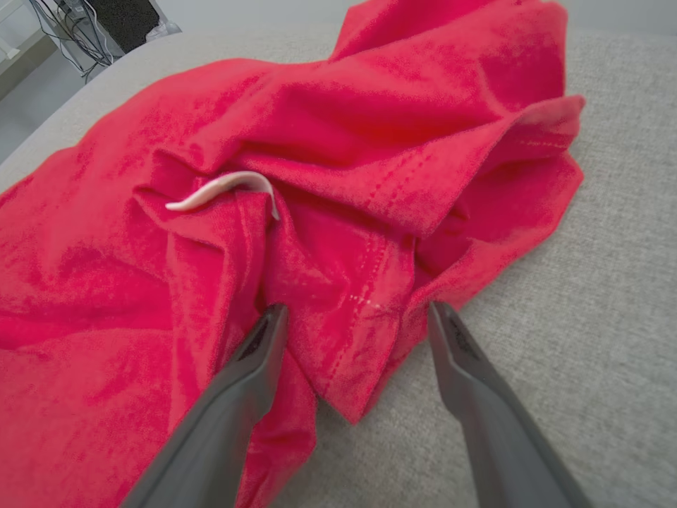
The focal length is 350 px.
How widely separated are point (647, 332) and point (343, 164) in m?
0.102

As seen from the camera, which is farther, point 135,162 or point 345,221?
point 135,162

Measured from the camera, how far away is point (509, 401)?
2.72 inches

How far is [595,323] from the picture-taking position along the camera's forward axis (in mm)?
99

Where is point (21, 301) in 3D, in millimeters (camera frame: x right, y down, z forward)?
(-126, 19, 138)

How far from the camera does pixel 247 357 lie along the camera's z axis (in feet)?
0.272

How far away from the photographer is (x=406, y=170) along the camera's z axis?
9.6 cm

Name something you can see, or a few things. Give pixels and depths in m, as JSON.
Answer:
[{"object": "red garment", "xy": [325, 176], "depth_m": 0.106}]

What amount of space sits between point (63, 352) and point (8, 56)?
1810 millimetres

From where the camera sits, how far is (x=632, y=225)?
11.4cm

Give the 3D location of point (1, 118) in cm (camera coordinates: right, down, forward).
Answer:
(-134.3, -53.8, 135.8)

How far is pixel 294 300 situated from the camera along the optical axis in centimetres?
10.9

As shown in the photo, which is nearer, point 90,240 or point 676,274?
point 676,274

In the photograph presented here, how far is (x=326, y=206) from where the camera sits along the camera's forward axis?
0.376ft

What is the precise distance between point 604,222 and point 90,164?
20.7cm

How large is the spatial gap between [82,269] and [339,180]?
10.8cm

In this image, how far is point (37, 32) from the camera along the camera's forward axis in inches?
52.10

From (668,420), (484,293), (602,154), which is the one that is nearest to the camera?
(668,420)
